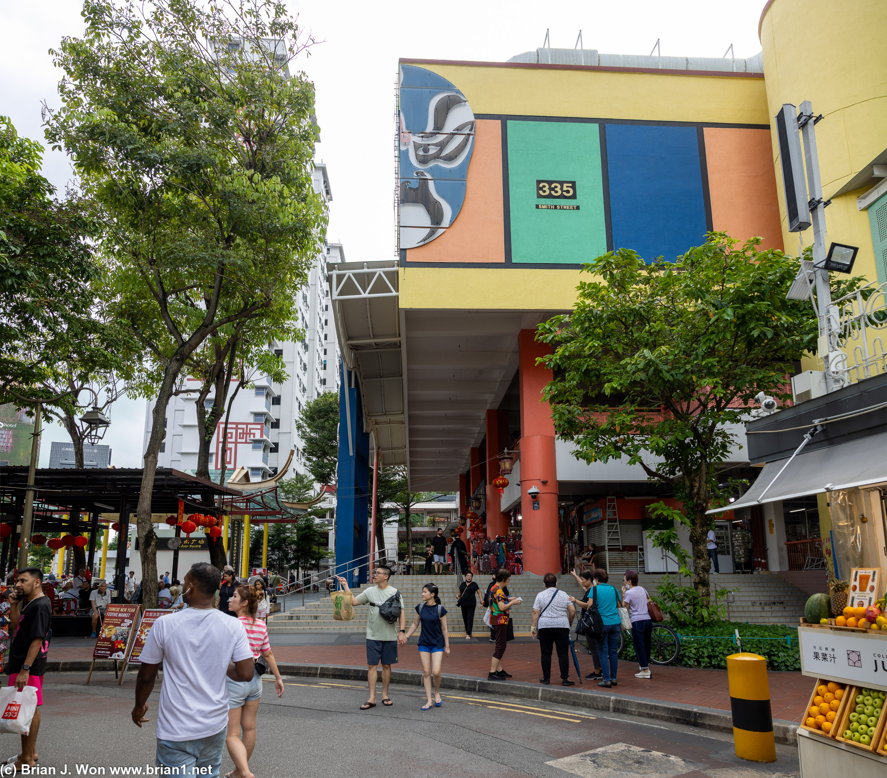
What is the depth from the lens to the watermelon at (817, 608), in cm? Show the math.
Edge pixels: (817, 593), (817, 623)
Physical span across the view ~ 26.1 cm
Apparent span = 623 - 593 = 30 px
Focal length ~ 690 px
Distance from the camera = focal length * physical span / apparent span = 690 * 26.1 / 30 = 600.3 cm
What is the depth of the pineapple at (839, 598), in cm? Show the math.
Edge pixels: (839, 581), (837, 615)
Physical span across the view ~ 29.7 cm
Apparent span = sqrt((839 - 837)**2 + (615 - 581)**2) = 34 px
Distance from the camera = focal length * physical span / apparent span = 690 * 29.7 / 34 = 602.7 cm
